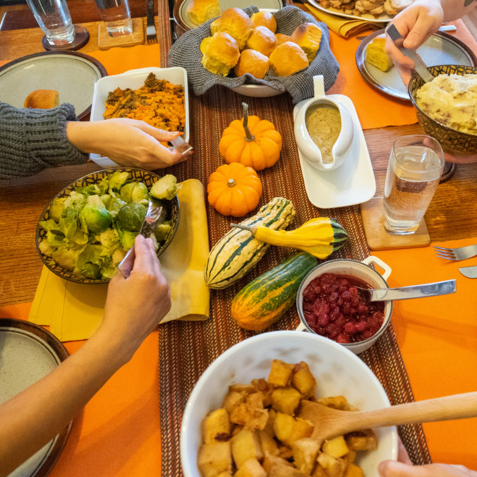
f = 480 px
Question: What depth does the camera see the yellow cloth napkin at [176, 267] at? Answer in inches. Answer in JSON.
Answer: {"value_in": 28.4}

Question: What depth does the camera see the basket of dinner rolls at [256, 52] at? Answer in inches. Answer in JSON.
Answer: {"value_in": 35.3}

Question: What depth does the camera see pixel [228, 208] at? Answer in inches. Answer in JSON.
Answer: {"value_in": 30.5}

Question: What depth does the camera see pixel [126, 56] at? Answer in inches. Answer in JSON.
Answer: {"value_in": 41.7}

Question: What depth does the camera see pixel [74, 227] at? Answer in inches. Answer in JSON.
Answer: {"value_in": 26.5}

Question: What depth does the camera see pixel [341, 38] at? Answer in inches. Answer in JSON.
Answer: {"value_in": 42.6}

